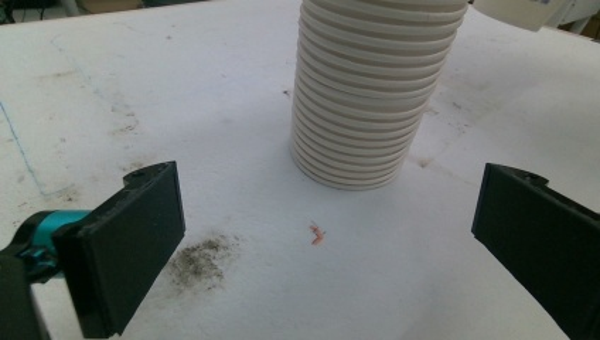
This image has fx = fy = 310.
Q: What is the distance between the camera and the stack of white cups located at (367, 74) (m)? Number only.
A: 0.130
